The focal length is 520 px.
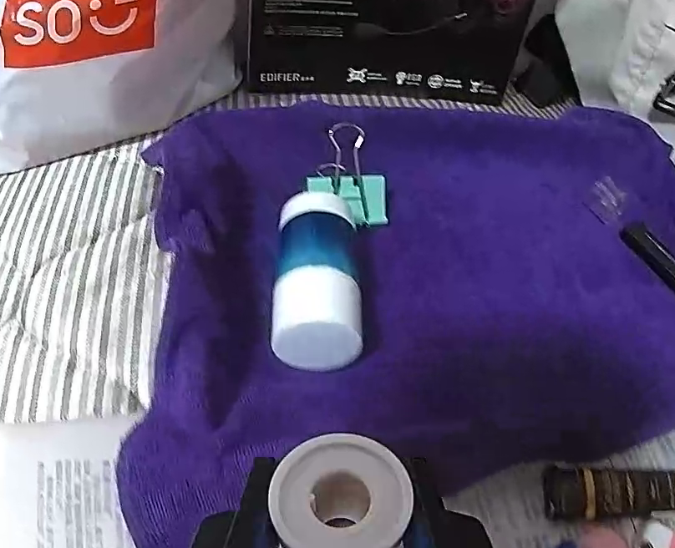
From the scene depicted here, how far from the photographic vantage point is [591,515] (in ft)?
0.570

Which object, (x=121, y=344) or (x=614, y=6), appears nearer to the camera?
(x=121, y=344)

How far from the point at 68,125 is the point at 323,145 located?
0.157 meters

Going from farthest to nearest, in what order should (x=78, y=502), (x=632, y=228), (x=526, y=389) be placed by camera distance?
(x=632, y=228) > (x=526, y=389) > (x=78, y=502)

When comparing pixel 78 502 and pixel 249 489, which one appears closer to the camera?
pixel 249 489

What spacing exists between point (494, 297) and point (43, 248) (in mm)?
243

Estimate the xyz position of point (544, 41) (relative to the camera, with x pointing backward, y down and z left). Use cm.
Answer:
(-43.6, -23.2, -19.8)

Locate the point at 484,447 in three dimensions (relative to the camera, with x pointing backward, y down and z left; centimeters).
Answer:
(-17.0, 6.1, -5.3)

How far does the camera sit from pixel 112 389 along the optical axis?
0.201 metres

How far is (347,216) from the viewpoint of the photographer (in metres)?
0.234

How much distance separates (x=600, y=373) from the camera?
0.227 meters

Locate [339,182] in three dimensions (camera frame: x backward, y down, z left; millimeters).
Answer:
(-267, -48, -1)

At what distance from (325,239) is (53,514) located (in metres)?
0.157

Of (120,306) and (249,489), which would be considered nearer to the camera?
(249,489)

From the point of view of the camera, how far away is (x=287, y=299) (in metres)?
0.198

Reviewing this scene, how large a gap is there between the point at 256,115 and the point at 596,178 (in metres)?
0.240

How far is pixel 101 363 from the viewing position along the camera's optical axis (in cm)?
21.1

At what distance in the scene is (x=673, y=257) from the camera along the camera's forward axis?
0.280m

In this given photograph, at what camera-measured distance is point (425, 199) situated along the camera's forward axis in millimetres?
298

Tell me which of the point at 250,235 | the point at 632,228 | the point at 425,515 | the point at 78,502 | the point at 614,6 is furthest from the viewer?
the point at 614,6

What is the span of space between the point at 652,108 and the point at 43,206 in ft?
1.405

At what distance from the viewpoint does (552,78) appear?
41.9cm

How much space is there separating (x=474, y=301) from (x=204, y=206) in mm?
137
